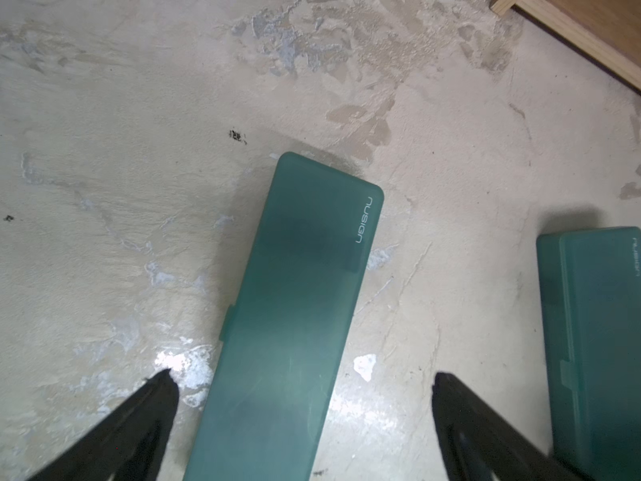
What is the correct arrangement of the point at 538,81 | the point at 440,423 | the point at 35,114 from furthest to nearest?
the point at 538,81 → the point at 35,114 → the point at 440,423

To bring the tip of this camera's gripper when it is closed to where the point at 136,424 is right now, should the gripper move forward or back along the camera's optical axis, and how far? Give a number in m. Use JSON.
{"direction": "back", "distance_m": 0.026}

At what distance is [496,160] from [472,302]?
0.10 metres

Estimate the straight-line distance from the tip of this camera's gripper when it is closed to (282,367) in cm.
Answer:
5.7

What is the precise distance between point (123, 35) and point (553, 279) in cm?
32.9

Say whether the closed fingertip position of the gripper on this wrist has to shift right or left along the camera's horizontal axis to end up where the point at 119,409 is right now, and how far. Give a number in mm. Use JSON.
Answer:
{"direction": "left", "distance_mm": 50}

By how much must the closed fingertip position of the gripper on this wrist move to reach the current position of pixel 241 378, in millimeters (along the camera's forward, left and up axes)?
(46, 38, -20)

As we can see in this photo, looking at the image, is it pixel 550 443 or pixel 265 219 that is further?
pixel 550 443

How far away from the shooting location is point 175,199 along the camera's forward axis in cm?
15.9

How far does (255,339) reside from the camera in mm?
144

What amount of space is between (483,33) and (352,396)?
0.892ft

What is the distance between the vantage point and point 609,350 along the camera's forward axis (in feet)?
0.67

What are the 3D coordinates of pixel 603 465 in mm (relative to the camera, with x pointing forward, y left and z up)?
(202, -197, -147)

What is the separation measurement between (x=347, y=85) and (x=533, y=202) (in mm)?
171

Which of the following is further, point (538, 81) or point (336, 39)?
point (538, 81)

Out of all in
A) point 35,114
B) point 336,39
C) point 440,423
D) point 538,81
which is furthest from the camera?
point 538,81

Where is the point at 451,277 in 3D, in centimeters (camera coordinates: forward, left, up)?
(20.4, -9.6, -2.5)

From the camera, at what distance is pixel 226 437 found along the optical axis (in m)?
0.14

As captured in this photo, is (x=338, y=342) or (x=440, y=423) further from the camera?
(x=338, y=342)

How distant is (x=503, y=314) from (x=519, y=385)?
53 mm

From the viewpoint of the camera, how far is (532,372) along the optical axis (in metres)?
0.22

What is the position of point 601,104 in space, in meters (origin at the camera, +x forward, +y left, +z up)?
(0.239, -0.239, 0.108)

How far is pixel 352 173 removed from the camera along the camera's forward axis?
18.6cm

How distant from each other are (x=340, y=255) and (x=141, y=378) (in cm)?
13.5

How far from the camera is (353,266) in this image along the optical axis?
0.16m

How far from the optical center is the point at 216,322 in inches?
6.52

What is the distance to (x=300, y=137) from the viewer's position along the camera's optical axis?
17.8 centimetres
